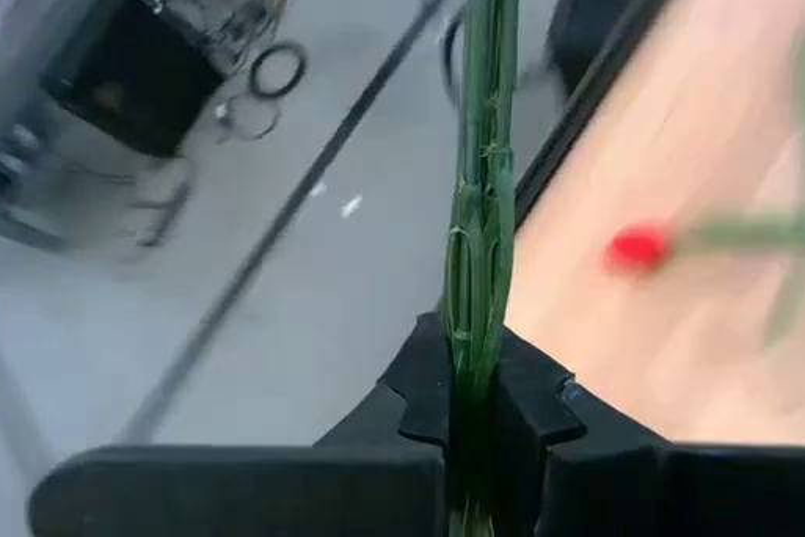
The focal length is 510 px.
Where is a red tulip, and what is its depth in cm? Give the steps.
Pixel: (641, 247)
Edge pixels: (608, 248), (672, 248)
Size in the image = 672 - 608 = 64 px
Actual size ~ 5.1 cm
Distance = focal length * actual size / size in the image = 510 * 5.1 / 64 = 40.6 cm
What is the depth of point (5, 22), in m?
2.092
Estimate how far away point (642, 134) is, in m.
0.468
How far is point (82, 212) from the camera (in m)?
2.448
